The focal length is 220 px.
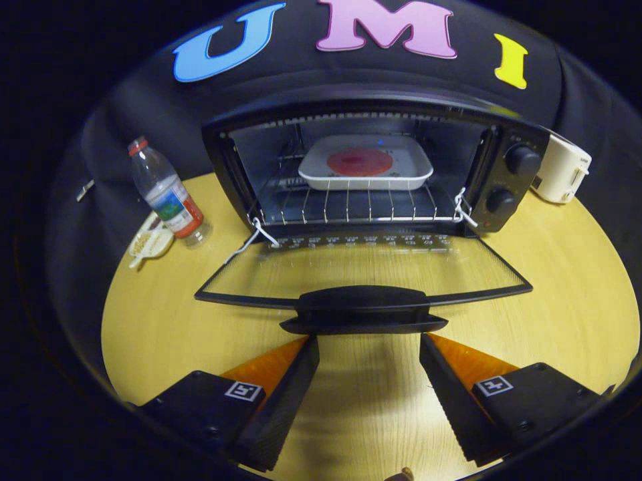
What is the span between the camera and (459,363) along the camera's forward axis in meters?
0.081

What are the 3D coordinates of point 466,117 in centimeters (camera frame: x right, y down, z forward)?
(10.9, -11.9, 12.1)

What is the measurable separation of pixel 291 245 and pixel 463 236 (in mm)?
219

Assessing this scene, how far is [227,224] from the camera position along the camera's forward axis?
0.327m

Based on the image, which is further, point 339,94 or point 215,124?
point 215,124

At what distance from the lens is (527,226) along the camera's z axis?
23.6 centimetres

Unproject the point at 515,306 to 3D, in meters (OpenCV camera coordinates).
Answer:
(0.223, 0.090, 0.170)

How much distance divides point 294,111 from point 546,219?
17.23 inches

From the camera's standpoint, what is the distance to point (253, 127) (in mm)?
156

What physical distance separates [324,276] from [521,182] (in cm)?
25.8

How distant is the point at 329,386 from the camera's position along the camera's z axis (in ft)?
0.551

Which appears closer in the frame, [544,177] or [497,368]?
[497,368]

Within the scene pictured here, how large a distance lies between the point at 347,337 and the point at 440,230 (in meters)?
0.181

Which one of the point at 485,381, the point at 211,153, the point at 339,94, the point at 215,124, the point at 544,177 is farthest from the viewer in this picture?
the point at 544,177

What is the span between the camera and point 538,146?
0.369 feet

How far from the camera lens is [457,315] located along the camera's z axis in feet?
0.611

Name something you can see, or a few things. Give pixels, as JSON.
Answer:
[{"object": "small white dish", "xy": [150, 242]}, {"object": "wire rack", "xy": [350, 204]}, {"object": "white square tray", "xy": [366, 167]}, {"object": "glass door", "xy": [362, 270]}, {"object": "black door handle", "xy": [362, 309]}, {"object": "round yellow wooden table", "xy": [570, 268]}]

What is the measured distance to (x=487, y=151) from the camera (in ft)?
0.479
